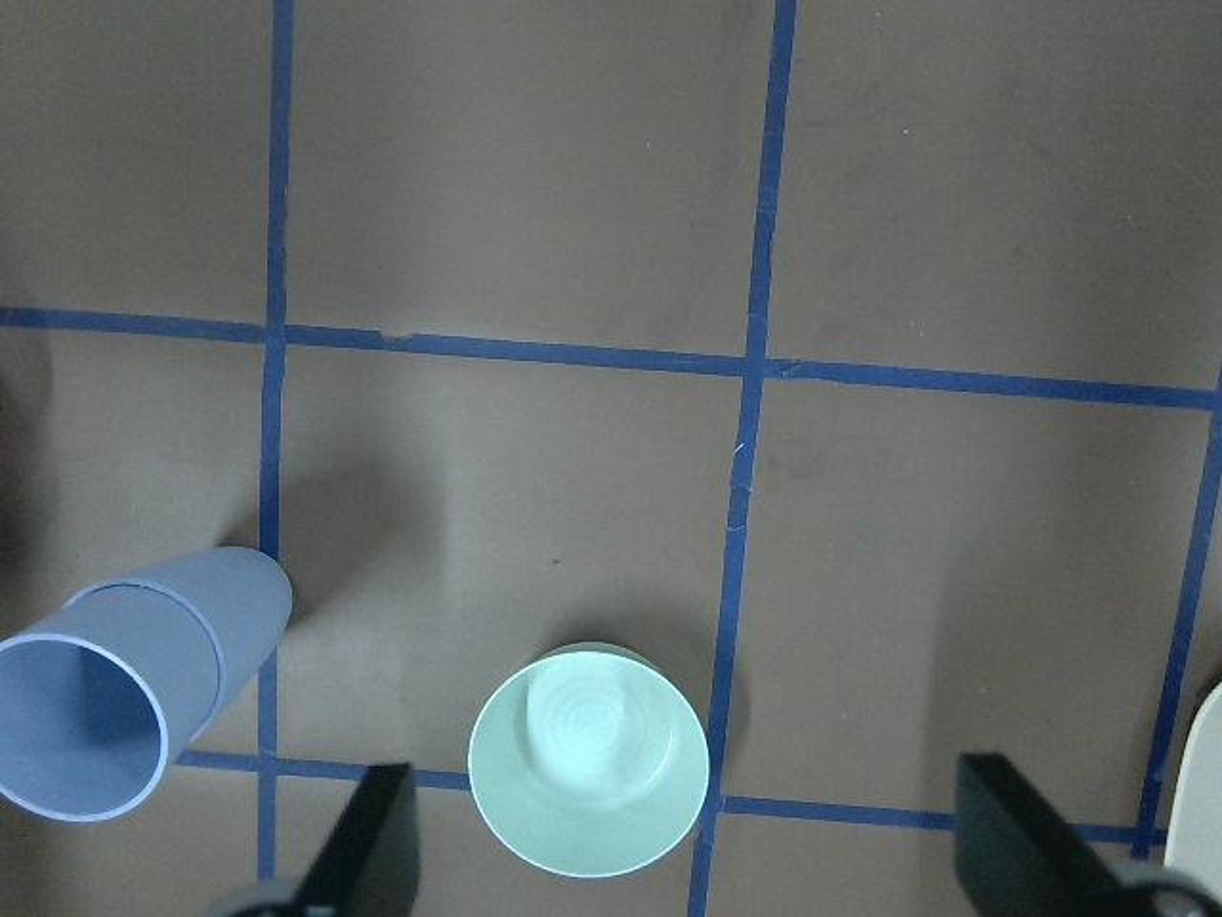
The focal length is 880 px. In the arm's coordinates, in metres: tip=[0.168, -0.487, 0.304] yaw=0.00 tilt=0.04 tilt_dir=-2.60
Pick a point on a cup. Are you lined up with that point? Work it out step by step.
Cup: at (90, 746)
Going straight down, the gripper lands at: (661, 503)
Error right in the image ≈ -0.238 m
Error up in the image ≈ -0.080 m
Image right, in the arm's axes = (cos(yaw), sin(yaw)) = (cos(0.00), sin(0.00)) = (1.000, 0.000)
Image up, in the arm's axes = (-sin(yaw), cos(yaw)) = (0.000, 1.000)
Move = error right × image right + error up × image up = -0.238 × (1.000, 0.000) + (-0.080) × (0.000, 1.000) = (-0.238, -0.080) m
Goal = tip + move = (0.168, -0.487) + (-0.238, -0.080) = (-0.070, -0.567) m
Distance to move = √((-0.238)² + (-0.080)²) = 0.251 m
Lined up (within 0.02 m)? 0.251 ≥ 0.02, so no
